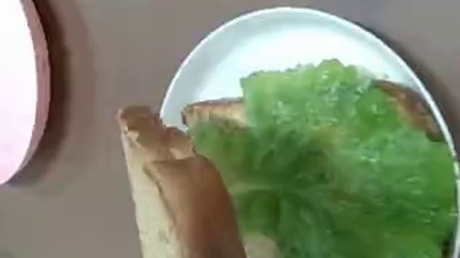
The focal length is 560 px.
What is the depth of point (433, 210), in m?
0.237
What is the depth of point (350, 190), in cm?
24.9
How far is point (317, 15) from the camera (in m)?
0.263
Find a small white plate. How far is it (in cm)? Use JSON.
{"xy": [277, 38], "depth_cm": 29.0}
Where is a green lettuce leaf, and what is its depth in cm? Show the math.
Position in the image: (328, 173)
Opposite edges: (266, 235), (431, 141)
Size in pixels = √((431 - 266)² + (235 - 141)²) = 190 px
Real size ≈ 8.9 cm
Depth = focal length · real size / size in pixels = 560 · 8.9 / 190 = 26.2 cm
